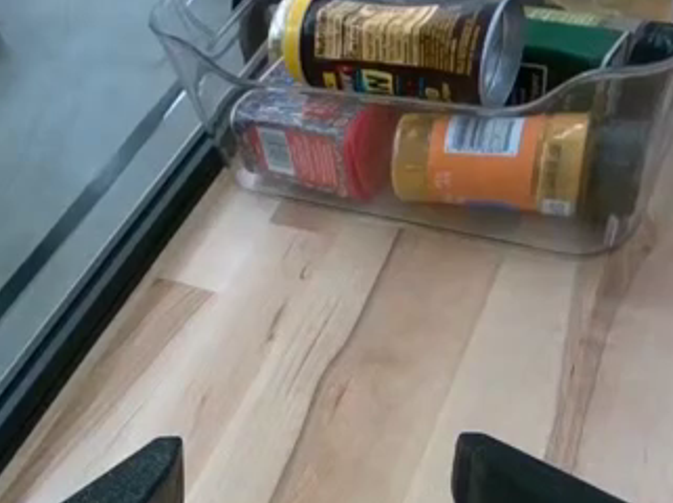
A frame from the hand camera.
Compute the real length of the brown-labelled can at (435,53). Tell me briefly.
I'd say 4.9 inches.

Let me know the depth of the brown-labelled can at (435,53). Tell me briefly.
I'd say 11.9 inches.

